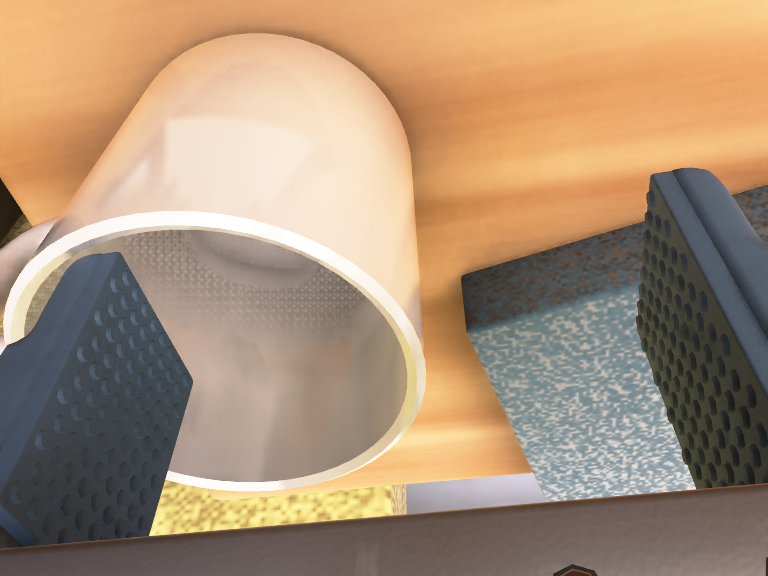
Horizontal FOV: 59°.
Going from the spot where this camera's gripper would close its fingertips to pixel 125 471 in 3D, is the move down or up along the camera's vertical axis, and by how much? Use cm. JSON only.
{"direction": "down", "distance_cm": 3.1}

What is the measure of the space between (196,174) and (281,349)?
91mm

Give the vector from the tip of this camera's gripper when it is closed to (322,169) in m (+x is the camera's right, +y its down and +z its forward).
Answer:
(-0.014, -0.025, 0.010)

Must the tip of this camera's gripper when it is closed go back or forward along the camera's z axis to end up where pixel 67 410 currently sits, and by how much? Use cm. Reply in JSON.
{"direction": "back", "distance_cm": 2.8}

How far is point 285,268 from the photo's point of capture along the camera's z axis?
0.237 meters

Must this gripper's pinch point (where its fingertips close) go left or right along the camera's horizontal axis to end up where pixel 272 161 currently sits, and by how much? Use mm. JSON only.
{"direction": "left", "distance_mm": 23}

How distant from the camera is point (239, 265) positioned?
233 mm

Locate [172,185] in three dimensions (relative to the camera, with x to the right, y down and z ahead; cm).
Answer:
(-3.9, -1.9, 12.5)

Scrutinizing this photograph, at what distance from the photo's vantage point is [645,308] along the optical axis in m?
0.125

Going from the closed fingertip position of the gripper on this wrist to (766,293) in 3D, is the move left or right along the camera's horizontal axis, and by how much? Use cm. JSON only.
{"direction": "right", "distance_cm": 4.8}

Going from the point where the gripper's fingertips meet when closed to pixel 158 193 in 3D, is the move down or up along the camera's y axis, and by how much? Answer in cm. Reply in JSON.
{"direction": "up", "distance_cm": 1.8}

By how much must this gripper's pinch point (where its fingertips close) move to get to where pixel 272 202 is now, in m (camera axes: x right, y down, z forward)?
(-0.022, -0.016, -0.006)

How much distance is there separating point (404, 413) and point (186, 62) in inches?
4.20

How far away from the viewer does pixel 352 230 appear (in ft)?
0.435

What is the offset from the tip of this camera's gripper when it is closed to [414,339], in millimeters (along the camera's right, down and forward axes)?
(5, 10, 7)

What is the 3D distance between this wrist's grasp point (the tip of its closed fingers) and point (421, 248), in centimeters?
10.8

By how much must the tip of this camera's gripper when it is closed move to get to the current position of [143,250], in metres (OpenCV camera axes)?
(-0.073, -0.012, 0.071)

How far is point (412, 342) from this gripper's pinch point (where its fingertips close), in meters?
0.013

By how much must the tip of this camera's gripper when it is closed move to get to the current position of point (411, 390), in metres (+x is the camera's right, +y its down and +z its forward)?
(0.005, 0.022, 0.017)

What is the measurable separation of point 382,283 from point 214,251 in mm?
117
